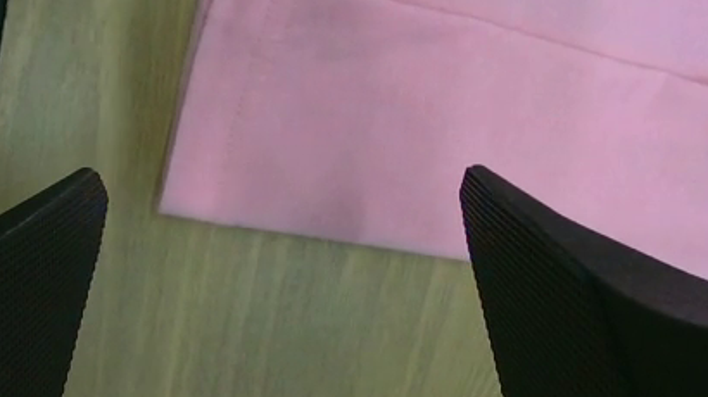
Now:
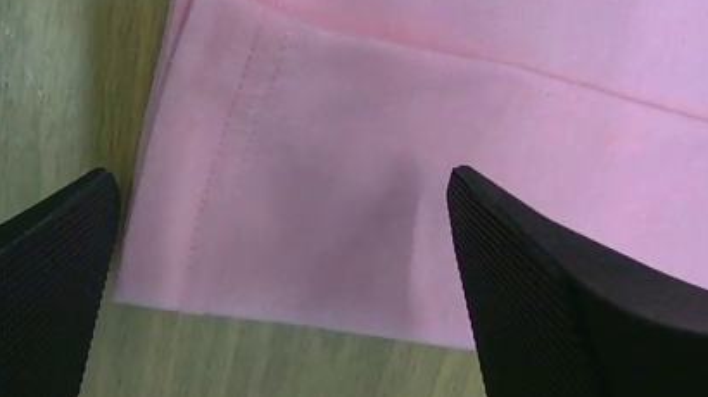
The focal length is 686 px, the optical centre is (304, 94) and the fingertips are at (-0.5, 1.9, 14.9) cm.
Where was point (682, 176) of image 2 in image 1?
[621, 112]
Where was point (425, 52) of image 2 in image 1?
[410, 7]
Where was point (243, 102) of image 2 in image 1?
[263, 46]
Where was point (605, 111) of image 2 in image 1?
[555, 57]
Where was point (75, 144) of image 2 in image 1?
[128, 86]
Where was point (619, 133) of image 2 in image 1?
[567, 75]
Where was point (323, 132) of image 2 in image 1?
[328, 70]
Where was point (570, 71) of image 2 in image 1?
[525, 24]
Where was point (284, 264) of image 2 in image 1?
[297, 182]
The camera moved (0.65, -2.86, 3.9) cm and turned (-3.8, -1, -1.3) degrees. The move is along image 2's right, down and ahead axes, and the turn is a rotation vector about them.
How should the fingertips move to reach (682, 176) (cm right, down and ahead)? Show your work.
Same point in image 1: (621, 112)
Lens distortion: small
With the camera's turn undone = (621, 112) rotated by (3.8, 1, 1.3) degrees = (636, 74)
Shift in y = 74 - 176 = -102 px
Pixels from centre = 74 - 94 = -20 px
Depth = (focal length * move down - pixels from centre * move ahead) / shift = (686 * (-2.86) - (-20) * 3.9) / (-102) = (-1961.96 - (-78)) / (-102) = -1883.96 / (-102) = 18.5 cm
Right of the camera ≈ 10.4 cm
Down from the camera ≈ 2.2 cm
Offset = (right, down, depth) - fingertips = (10.4, 2.2, 18.5) - (-0.5, 1.9, 14.9) = (10.9, 0.3, 3.6) cm
Between the fingers? no
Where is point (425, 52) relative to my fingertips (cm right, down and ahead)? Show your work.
Same point in image 1: (410, 7)
Lens distortion: small
With the camera's turn undone = (410, 7) rotated by (3.8, 1, 1.3) degrees = (426, -37)
Shift in y = -37 - 52 = -89 px
Pixels from centre = -37 - 94 = -131 px
Depth = (focal length * move down - pixels from centre * move ahead) / shift = (686 * (-2.86) - (-131) * 3.9) / (-89) = (-1961.96 - (-510.9)) / (-89) = -1451.06 / (-89) = 16.3 cm
Right of the camera = (x - centre x) * depth / focal length = (425 - 304) * 16.3 / 686 = 2.9 cm
Down from the camera = (y - centre y) * depth / focal length = (52 - 94) * 16.3 / 686 = -1.0 cm
Offset = (right, down, depth) - fingertips = (2.9, -1.0, 16.3) - (-0.5, 1.9, 14.9) = (3.4, -2.9, 1.4) cm
Between the fingers? no
